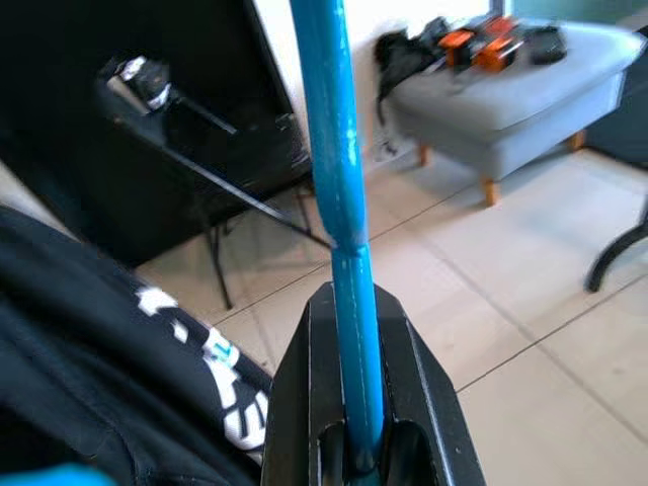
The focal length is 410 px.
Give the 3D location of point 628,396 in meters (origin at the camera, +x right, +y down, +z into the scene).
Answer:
(0.581, 0.301, 0.789)

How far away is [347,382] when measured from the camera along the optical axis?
6.7cm

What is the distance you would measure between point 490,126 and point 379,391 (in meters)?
1.00

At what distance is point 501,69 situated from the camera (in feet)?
3.44

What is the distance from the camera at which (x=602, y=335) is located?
87.0cm

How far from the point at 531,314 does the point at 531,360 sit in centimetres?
11.9

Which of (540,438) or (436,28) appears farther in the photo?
(436,28)

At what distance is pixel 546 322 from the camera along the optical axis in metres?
0.93

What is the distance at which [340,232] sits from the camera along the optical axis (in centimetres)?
6.1

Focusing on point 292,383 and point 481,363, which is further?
point 481,363

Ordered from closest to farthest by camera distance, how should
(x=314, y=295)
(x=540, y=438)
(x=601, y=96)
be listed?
1. (x=314, y=295)
2. (x=540, y=438)
3. (x=601, y=96)

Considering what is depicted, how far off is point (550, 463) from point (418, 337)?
0.87 meters

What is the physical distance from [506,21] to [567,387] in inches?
40.44

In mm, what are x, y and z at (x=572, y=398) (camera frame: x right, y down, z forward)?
(488, 313, 808)

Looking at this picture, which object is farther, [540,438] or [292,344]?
[540,438]

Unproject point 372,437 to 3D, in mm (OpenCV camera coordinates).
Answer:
(8, 32, 67)

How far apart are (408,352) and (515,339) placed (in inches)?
37.80

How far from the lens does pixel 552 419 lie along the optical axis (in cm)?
79.4

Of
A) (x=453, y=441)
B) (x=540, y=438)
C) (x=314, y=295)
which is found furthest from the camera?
(x=540, y=438)

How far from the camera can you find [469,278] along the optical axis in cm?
107.1

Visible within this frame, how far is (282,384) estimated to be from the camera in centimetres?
7.3

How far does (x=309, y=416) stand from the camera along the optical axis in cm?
6.6

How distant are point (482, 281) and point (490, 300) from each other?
0.06m
